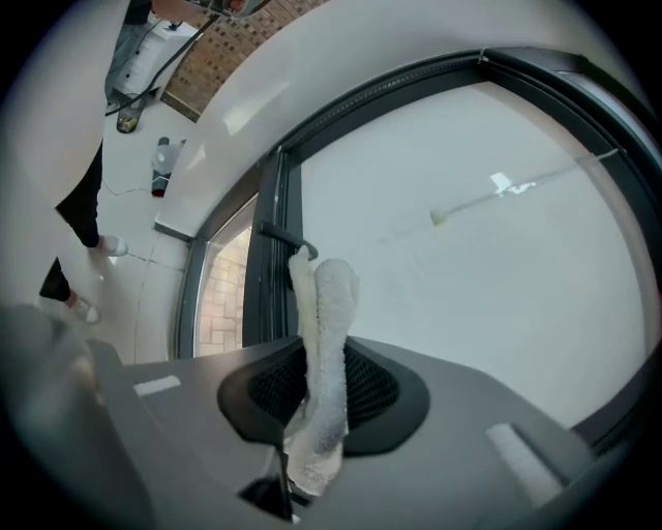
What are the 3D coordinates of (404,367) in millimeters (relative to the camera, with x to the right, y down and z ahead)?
(35, 49, 61)

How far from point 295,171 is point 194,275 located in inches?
32.09

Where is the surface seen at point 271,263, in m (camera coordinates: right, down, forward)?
(-0.105, 0.002, 0.266)

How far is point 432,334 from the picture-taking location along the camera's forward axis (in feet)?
0.530

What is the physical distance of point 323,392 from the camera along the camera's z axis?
88 millimetres

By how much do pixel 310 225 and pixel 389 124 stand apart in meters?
0.336

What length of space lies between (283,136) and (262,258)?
0.444 m

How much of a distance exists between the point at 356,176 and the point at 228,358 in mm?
363

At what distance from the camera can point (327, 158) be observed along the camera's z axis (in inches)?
15.68

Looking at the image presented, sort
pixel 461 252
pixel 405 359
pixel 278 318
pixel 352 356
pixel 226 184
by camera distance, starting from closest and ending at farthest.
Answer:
1. pixel 405 359
2. pixel 352 356
3. pixel 461 252
4. pixel 278 318
5. pixel 226 184

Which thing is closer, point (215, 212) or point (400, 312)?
point (400, 312)

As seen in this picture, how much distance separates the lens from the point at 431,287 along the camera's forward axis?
0.177 metres

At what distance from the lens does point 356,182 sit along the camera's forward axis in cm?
31.0

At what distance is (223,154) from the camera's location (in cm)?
44.4

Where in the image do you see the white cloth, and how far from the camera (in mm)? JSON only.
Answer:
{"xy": [325, 310], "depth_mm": 103}

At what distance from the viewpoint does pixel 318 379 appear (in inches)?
3.62

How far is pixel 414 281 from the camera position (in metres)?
0.193

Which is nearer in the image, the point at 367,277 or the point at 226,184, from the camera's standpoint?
the point at 367,277
